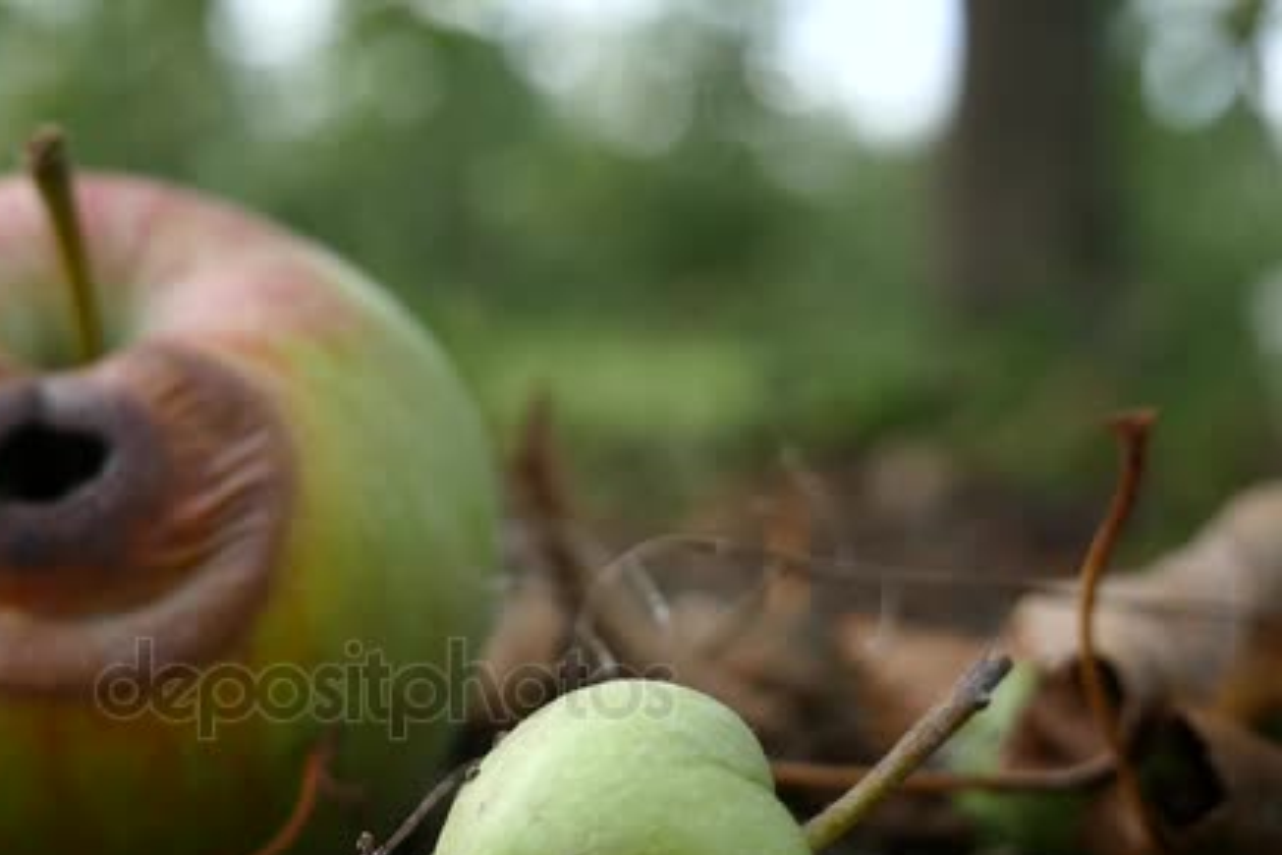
How far is the apple stem at [66, 234] from the twig on ground at [1088, 605] in inches? A rough figure will do. Tell me briefly.
Straight line: 4 in.
From this vantage point, how far off is the apple stem at [66, 234] in inches? A rough figure will do. Tell me briefly.
It's 10 in away.
What's the depth to the thin branch at [941, 576] in inches? A rough figure will do. Tell me briefly.
It's roughly 9 in from the lens.
Could you estimate how far the twig on ground at [1088, 605] is from the camera in inches? A rough figure will do. Tell me briefly.
9 in.
From where this photo was taken, how far away is the point at [249, 759] in inches? A rough figure will do. Tell me briefly.
About 9 in from the camera.
